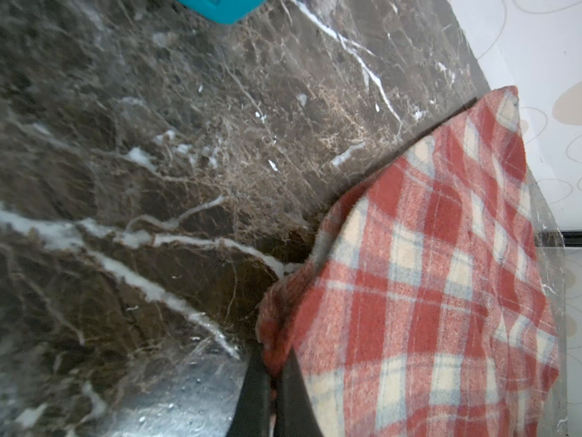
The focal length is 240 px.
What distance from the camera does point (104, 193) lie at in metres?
0.09

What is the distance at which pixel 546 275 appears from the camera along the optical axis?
1.726 ft

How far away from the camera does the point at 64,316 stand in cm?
8.3

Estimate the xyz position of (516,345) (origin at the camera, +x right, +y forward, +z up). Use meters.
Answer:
(0.295, 0.348, -0.157)

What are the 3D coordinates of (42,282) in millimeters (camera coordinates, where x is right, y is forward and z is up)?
(-89, 80, -21)

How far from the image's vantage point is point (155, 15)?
0.11m

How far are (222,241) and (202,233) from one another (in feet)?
0.04

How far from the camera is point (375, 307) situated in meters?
0.18

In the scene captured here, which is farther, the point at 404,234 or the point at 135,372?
the point at 404,234

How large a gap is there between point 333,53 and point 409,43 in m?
0.12

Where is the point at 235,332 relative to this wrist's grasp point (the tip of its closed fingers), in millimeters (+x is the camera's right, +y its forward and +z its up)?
(-20, 29, -3)

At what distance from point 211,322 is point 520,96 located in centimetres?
58.7

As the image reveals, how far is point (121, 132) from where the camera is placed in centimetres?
9.7

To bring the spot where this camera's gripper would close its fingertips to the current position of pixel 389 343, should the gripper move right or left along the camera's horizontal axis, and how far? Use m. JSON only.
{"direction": "right", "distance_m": 0.079}

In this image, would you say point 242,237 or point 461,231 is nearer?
point 242,237

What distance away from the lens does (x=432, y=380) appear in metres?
0.21

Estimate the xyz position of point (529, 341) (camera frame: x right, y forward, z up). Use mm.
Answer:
(342, 383, -166)

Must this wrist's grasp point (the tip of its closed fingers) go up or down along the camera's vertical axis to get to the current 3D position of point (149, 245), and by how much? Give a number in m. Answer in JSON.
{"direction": "up", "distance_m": 0.040}

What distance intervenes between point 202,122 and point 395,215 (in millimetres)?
157

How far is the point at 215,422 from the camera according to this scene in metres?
0.11

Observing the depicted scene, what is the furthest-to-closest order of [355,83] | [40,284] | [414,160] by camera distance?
[414,160] > [355,83] > [40,284]

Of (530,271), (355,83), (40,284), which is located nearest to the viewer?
(40,284)

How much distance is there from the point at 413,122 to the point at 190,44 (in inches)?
8.38

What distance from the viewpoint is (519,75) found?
418 mm

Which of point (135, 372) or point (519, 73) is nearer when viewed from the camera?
point (135, 372)

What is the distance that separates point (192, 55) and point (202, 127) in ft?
0.11

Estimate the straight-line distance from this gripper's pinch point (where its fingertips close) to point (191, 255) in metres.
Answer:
0.06
